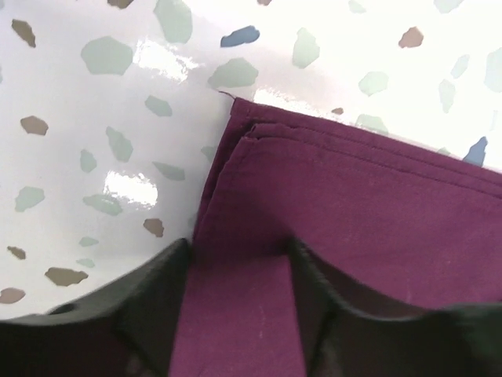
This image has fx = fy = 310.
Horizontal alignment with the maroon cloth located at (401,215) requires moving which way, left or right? The maroon cloth located at (401,215)? right.
